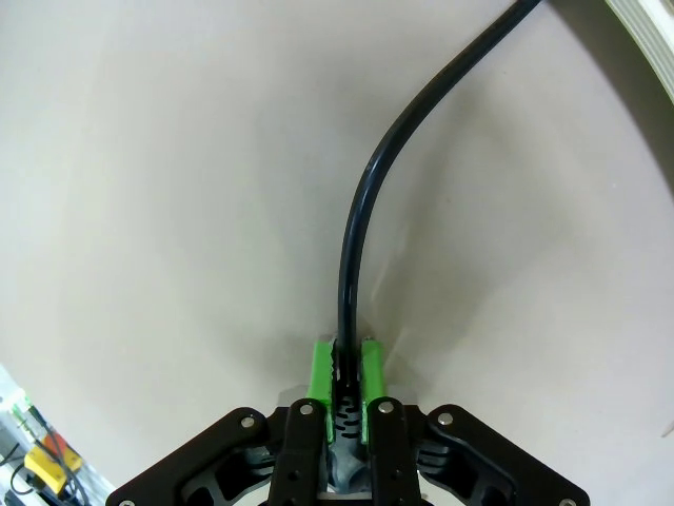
**What is the direct line distance between the spot at pixel (151, 304) and the spot at pixel (587, 237)? Measure in mm. A rough figure will do.**
195 millimeters

**Please tell me the depth of the spot at pixel (512, 386) as seen from the camera. Measure in mm. A rough figure will do.**
154 millimeters

**How much further from the lens than the spot at pixel (165, 147) is the spot at pixel (151, 304)? Measure in mm. A rough figure will do.**
25 millimeters

**dist the spot at pixel (512, 386) to the spot at pixel (559, 51)? Measure in mm. A rough figure will do.**
141 millimeters

**Need depth of the spot at pixel (333, 72) from the camera. Measure in mm. A rough figure will do.**
125 millimeters

**Is the spot at pixel (587, 237) farther from the camera than the spot at pixel (559, 51), or is it the other way around?**
the spot at pixel (587, 237)

